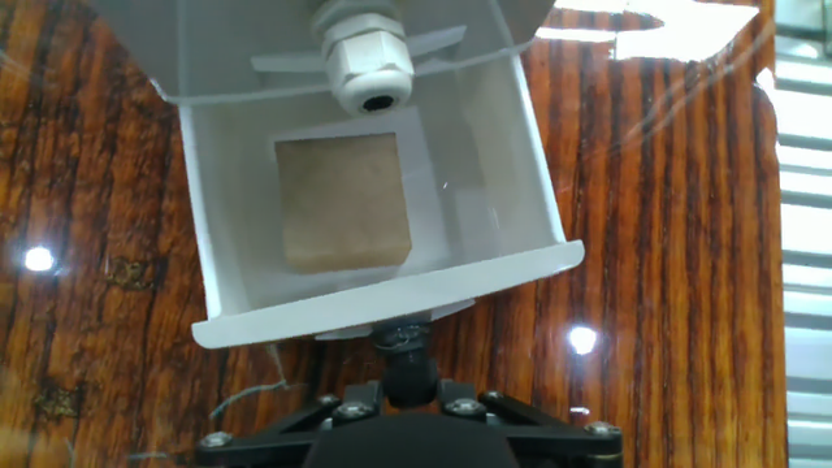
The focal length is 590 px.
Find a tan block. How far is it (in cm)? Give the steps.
Location: (342, 193)
Edge pixels: (338, 138), (349, 268)
Size in the image = sqrt((349 - 338)**2 + (268 - 138)**2) = 130 px
Physical size ~ 6.1 cm
Depth = focal length * physical size / size in the image = 590 * 6.1 / 130 = 27.7 cm
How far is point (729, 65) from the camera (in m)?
0.395
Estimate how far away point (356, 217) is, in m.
0.273
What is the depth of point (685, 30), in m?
0.396
